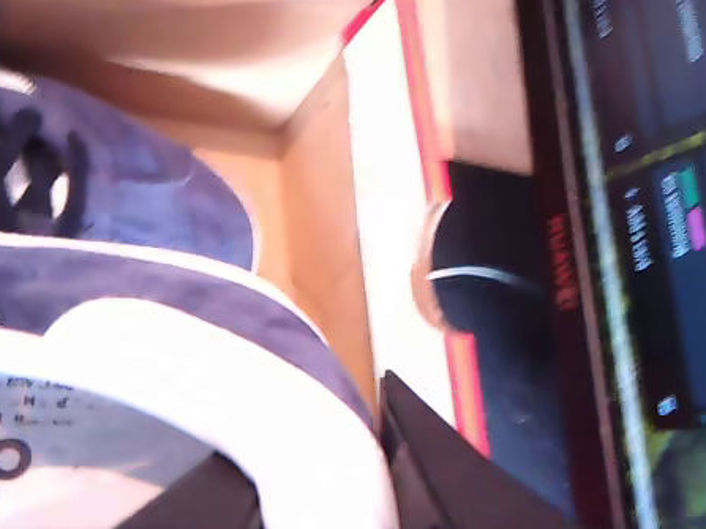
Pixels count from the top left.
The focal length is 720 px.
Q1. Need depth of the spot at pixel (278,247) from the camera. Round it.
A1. 32 cm

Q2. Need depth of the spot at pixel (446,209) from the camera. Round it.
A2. 23 cm

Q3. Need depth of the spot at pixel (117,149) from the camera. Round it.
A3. 24 cm

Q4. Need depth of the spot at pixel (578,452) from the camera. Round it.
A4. 23 cm

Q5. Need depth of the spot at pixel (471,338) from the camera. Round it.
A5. 21 cm

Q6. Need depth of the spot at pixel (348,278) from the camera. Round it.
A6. 27 cm

